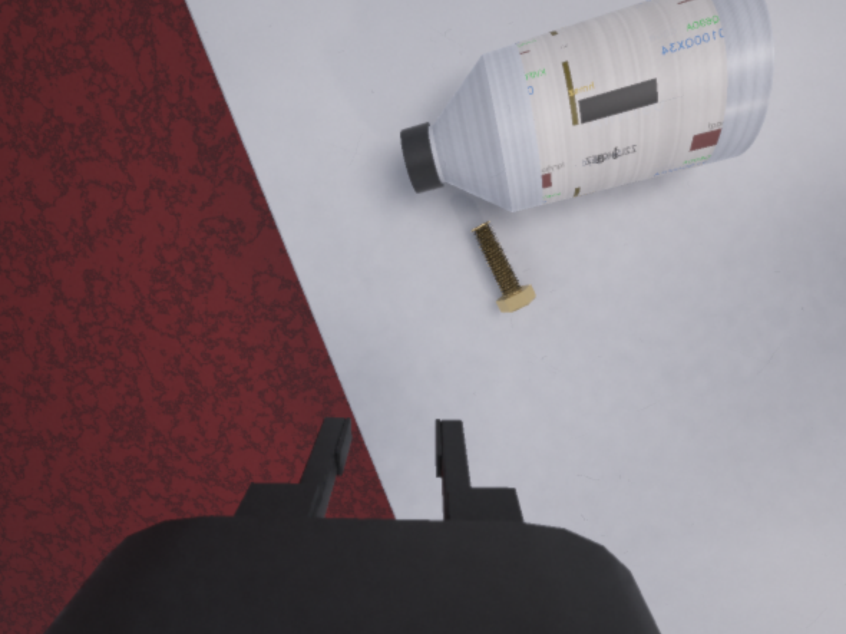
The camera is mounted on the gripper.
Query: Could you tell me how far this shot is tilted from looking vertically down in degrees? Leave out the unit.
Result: 16
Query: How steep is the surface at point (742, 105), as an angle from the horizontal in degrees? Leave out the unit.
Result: 28
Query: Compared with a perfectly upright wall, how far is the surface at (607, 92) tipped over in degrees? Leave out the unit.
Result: 88
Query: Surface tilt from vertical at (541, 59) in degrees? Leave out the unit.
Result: 54
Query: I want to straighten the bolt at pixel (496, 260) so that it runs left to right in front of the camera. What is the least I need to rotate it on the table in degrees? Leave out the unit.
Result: 62
